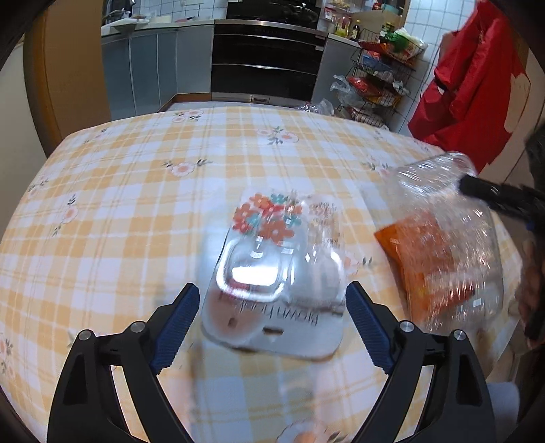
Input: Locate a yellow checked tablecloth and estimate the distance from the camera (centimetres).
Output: <136, 204>, 19.8 cm
